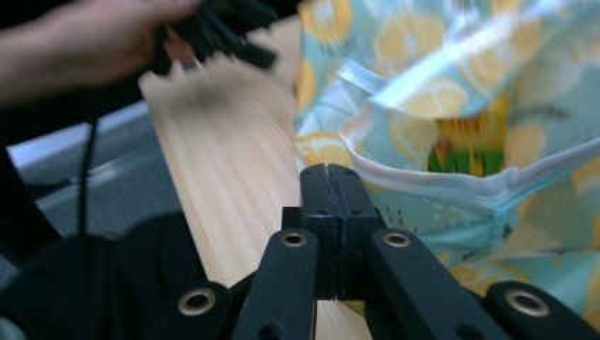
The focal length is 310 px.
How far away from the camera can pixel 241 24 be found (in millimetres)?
360

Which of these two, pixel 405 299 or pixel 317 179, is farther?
pixel 317 179

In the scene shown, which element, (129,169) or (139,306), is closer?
(139,306)

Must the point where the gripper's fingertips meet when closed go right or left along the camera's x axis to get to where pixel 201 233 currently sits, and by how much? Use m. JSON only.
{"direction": "left", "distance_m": 0.088}

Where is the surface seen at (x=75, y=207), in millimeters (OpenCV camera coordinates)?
(-854, 145, 1165)

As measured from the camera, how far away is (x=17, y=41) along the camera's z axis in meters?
0.259

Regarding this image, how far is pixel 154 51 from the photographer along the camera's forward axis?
30.4 cm

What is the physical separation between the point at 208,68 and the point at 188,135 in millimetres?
136

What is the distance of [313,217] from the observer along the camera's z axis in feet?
0.254

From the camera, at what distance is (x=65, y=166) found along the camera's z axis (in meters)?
1.300

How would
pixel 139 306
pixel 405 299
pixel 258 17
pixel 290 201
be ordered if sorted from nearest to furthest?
pixel 405 299 → pixel 290 201 → pixel 139 306 → pixel 258 17

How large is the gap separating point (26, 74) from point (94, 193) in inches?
43.31

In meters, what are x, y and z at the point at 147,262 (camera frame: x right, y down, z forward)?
(-0.162, 0.100, 0.328)

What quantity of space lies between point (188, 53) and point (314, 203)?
283 millimetres

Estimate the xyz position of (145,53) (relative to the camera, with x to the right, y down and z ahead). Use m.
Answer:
(-0.151, -0.114, 0.298)

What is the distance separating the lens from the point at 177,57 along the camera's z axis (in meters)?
0.312

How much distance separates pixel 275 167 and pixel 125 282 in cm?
20.0

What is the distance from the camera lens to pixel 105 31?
10.48 inches

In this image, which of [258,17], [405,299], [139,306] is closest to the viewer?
[405,299]

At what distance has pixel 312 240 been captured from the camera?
6.9cm

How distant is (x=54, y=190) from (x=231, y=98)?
1.263m

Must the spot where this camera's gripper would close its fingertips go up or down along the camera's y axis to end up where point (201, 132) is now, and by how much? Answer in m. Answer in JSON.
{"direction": "up", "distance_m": 0.047}

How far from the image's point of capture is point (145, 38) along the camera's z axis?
11.19 inches

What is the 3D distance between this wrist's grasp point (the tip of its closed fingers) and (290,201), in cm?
14.6

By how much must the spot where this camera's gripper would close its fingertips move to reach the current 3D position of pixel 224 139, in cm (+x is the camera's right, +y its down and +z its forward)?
(-8.7, -3.8, 20.6)

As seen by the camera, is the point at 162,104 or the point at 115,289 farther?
the point at 162,104

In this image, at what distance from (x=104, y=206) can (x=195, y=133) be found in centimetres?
104.2
